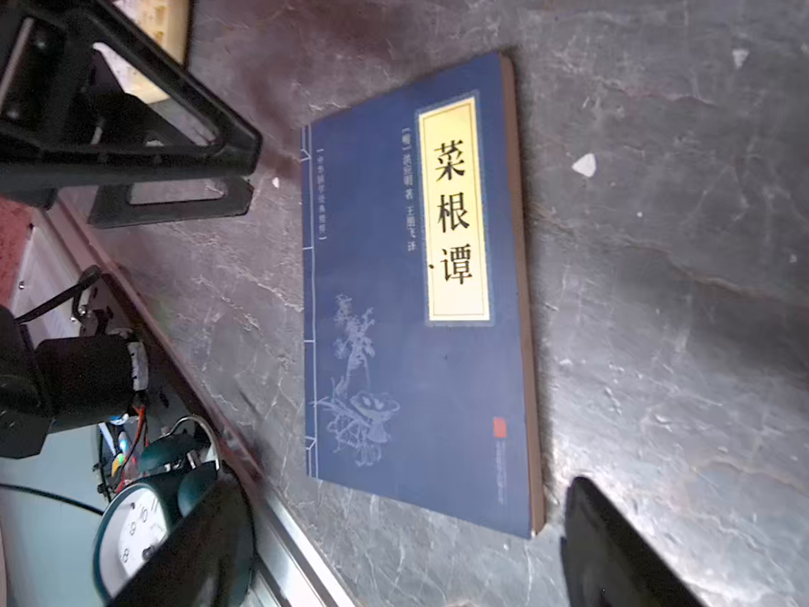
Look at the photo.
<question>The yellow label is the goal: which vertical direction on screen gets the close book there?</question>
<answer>Up</answer>
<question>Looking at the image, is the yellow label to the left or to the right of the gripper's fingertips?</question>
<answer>Right</answer>
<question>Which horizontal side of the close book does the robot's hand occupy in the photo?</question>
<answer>Left</answer>
